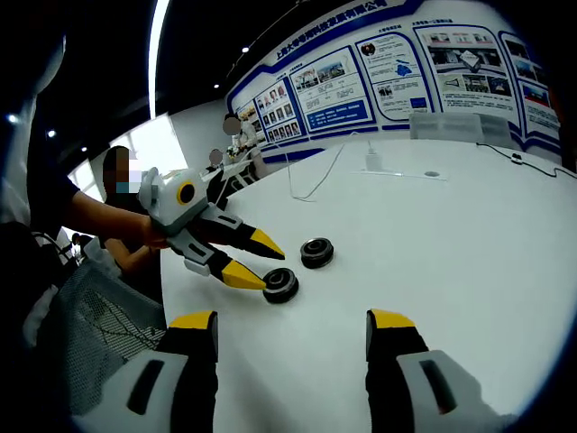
In camera coordinates, the surface at <275, 158> has a depth of three hundred seventy-four centimetres.
In camera coordinates, the surface at <228, 199> has a depth of seventy-three centimetres.
In camera coordinates, the surface at <345, 138> has a depth of two hundred thirty-six centimetres.
In camera coordinates, the surface at <413, 301> has a depth of fifteen centimetres.
In camera coordinates, the surface at <256, 364> has a depth of fourteen centimetres.
In camera coordinates, the surface at <144, 139> has a depth of three hundred centimetres.
In the real scene, the surface at <239, 82> and the surface at <275, 158> are separated by one hundred ninety-two centimetres, point to point.
